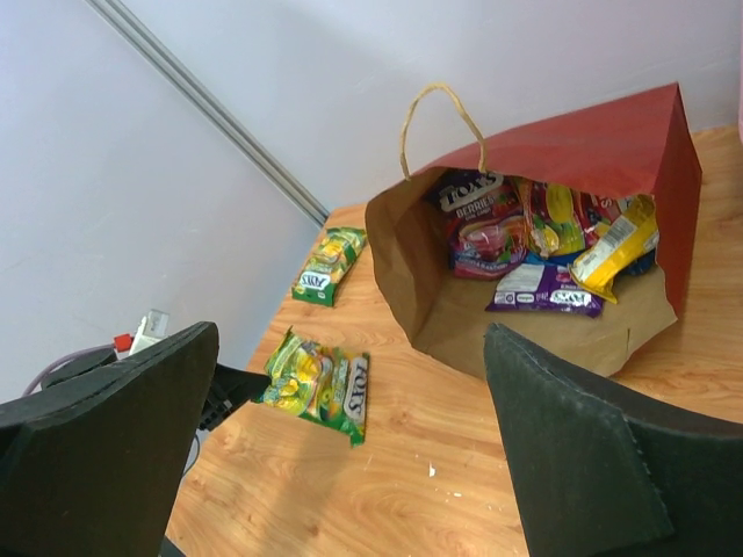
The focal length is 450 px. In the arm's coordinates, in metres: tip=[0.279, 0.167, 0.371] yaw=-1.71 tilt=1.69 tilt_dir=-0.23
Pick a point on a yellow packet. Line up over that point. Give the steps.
Yellow packet: at (630, 237)
Going straight down, the gripper lands: below the image
Gap right in the image ≈ 0.131 m
Gap up in the image ≈ 0.265 m
Image right, in the arm's axes = (cos(yaw), sin(yaw)) = (cos(-1.71), sin(-1.71)) = (-0.139, -0.990)
Image up, in the arm's axes = (-sin(yaw), cos(yaw)) = (0.990, -0.139)
Move = gap right × image right + gap up × image up = 0.131 × (-0.139, -0.990) + 0.265 × (0.990, -0.139) = (0.244, -0.167) m
New position = tip + move = (0.279, 0.167) + (0.244, -0.167) = (0.523, 0.000) m
Distance to move = √(0.244² + (-0.167)²) = 0.296 m
Lined up to begin with (within 0.02 m)? 0.296 ≥ 0.02, so no
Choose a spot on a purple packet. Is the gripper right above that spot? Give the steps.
Purple packet: at (532, 287)
Going straight down, the gripper lands: below the image
Gap right in the image ≈ 0.018 m
Gap up in the image ≈ 0.297 m
Image right, in the arm's axes = (cos(yaw), sin(yaw)) = (cos(-1.71), sin(-1.71)) = (-0.139, -0.990)
Image up, in the arm's axes = (-sin(yaw), cos(yaw)) = (0.990, -0.139)
Move = gap right × image right + gap up × image up = 0.018 × (-0.139, -0.990) + 0.297 × (0.990, -0.139) = (0.292, -0.059) m
New position = tip + move = (0.279, 0.167) + (0.292, -0.059) = (0.571, 0.108) m
Distance to move = √(0.292² + (-0.059)²) = 0.298 m
Lined up (within 0.02 m)? 0.298 ≥ 0.02, so no
